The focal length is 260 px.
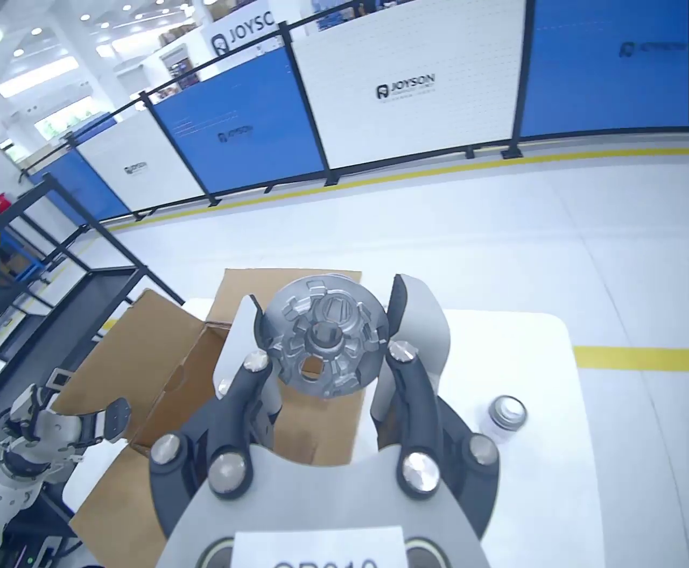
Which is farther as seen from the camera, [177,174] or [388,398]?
[177,174]

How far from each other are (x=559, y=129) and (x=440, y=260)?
4.997 ft

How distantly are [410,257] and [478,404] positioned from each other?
3.867 feet

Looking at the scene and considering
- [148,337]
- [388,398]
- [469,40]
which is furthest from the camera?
[469,40]

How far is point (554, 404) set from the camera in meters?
0.383

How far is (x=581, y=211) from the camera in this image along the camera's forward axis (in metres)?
1.386

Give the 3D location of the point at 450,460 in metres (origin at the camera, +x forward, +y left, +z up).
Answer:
(0.070, -0.031, -0.047)

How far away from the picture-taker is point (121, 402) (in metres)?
0.373

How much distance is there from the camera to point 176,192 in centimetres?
306.5

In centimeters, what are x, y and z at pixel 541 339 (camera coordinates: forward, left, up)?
(44.7, -36.6, -9.5)

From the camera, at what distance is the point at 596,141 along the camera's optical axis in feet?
5.795

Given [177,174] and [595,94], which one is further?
[177,174]

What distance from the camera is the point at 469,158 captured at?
6.857ft

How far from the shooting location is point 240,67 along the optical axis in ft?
6.205

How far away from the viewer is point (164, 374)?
46.6cm

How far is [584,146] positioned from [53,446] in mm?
2950

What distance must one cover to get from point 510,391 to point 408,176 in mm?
2082

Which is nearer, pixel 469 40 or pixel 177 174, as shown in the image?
pixel 469 40

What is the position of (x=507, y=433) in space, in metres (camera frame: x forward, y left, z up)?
(0.381, -0.258, -0.222)

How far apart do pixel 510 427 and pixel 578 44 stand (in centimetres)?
234.6

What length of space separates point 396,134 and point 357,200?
64.1 centimetres

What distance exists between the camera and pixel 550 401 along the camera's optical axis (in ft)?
1.271

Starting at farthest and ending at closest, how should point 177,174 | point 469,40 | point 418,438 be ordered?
1. point 177,174
2. point 469,40
3. point 418,438
